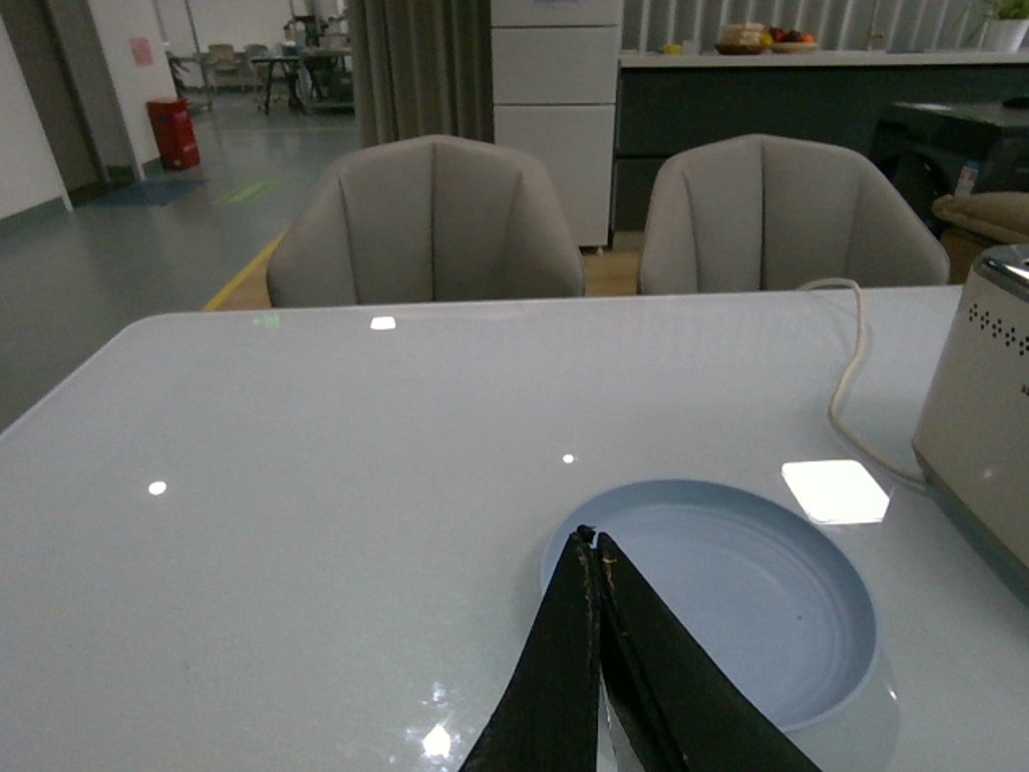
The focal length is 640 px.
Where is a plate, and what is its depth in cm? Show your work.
Location: (756, 597)
Edges: (588, 502), (868, 670)
Apparent size = sqrt((868 - 588)^2 + (670 - 502)^2) = 327 px
True size ≈ 20.0 cm
Depth = focal length * true size / apparent size = 640 * 20.0 / 327 = 39.1 cm
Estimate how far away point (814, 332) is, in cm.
76.7
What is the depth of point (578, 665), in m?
0.070
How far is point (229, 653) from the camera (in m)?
0.383
